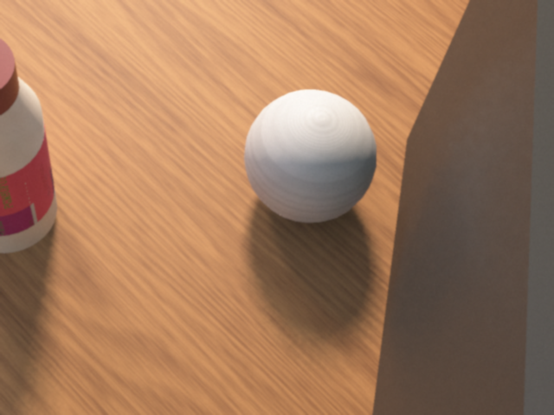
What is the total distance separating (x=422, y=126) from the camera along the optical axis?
0.389 metres

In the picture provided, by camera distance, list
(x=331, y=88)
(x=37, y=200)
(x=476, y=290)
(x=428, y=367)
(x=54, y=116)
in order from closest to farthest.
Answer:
(x=476, y=290) < (x=428, y=367) < (x=37, y=200) < (x=54, y=116) < (x=331, y=88)

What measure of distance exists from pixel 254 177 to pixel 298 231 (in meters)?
0.039

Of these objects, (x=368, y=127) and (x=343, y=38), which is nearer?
(x=368, y=127)

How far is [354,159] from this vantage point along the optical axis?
35.8 cm

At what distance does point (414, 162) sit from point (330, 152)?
0.180 ft

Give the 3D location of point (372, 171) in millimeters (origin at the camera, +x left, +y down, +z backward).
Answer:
(-40, -15, -370)

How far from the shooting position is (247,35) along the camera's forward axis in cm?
44.7

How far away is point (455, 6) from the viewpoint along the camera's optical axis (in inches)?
18.74

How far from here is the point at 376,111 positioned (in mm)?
433

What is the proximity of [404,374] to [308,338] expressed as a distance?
67mm

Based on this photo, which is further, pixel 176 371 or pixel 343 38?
pixel 343 38

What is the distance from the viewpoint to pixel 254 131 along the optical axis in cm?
36.8

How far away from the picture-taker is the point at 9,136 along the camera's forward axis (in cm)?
31.1

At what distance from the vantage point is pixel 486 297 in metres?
0.229

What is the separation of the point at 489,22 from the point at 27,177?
0.578 feet

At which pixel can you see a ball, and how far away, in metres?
(310,156), 0.352 metres

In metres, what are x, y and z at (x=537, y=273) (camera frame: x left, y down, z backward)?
(-0.059, 0.015, -0.200)
